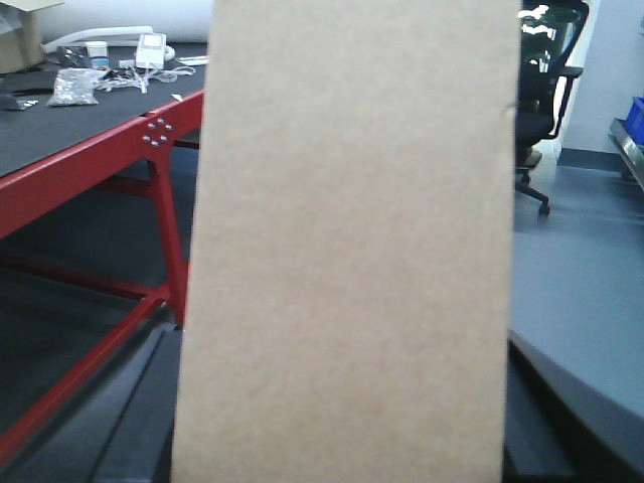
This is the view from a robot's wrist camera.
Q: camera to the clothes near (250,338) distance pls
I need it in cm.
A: I can't tell, because I don't see any clothes.
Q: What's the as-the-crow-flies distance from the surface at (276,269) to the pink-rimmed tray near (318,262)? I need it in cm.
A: I can't see the pink-rimmed tray here.
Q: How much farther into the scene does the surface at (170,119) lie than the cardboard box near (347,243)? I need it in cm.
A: approx. 96.0 centimetres
